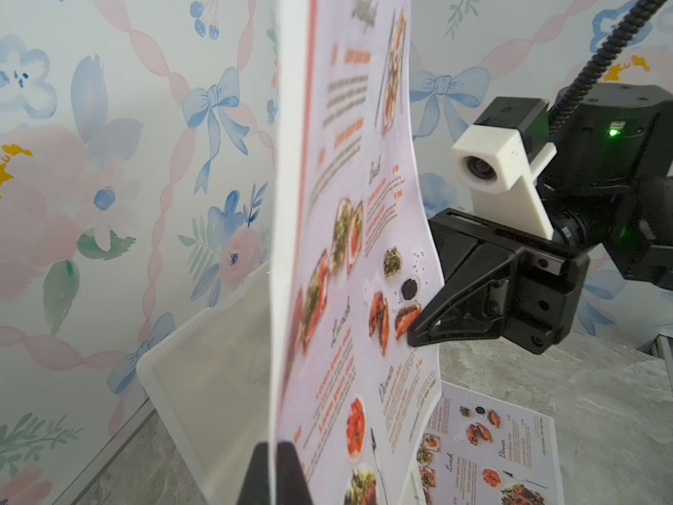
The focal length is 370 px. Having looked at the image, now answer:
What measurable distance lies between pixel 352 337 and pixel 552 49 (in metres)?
0.645

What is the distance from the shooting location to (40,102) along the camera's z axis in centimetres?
33.9

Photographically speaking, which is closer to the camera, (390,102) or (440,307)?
(390,102)

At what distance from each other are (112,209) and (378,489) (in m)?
0.444

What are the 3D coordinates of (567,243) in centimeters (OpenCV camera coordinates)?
(15.8, -0.6, 28.7)

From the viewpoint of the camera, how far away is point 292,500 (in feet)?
0.236

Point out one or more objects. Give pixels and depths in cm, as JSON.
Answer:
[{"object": "white narrow rack", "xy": [212, 381], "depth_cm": 36.3}]

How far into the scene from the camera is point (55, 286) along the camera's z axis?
1.319 feet

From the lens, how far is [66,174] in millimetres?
383

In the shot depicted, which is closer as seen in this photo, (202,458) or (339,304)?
(339,304)

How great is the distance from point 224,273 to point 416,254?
1.887 feet

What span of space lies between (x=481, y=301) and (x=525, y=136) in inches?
4.04

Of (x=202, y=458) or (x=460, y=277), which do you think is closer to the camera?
(x=460, y=277)

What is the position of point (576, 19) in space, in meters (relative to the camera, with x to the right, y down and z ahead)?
(0.334, -0.312, 0.586)

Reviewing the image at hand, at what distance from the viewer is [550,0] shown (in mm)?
587

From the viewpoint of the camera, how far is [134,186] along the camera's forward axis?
1.558 feet

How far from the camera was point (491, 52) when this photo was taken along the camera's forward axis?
64.7 cm

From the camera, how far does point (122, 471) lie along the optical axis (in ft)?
1.629
